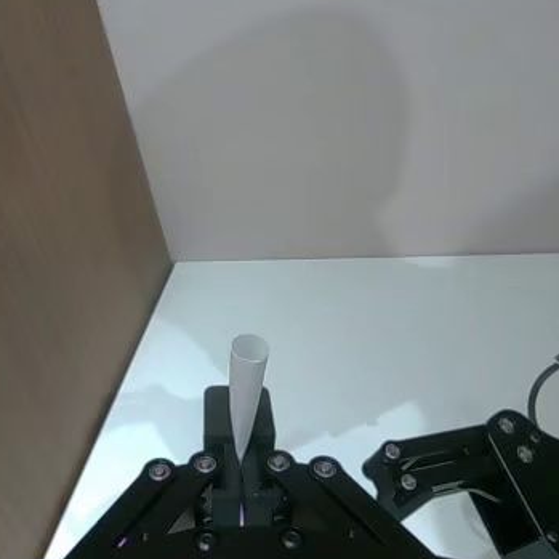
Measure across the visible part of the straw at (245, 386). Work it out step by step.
Actual span ≈ 3.0 cm
Edge pixels: (238, 457), (251, 336)
Span in the image = sqrt((251 - 238)^2 + (457 - 336)^2) = 122 px
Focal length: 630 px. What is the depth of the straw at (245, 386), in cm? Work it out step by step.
Distance = focal length * actual span / span in the image = 630 * 3.0 / 122 = 15.5 cm
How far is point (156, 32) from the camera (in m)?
0.579
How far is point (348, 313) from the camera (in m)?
0.622
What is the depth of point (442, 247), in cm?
66.2
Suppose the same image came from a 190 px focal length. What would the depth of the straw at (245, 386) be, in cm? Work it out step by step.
Distance = focal length * actual span / span in the image = 190 * 3.0 / 122 = 4.7 cm
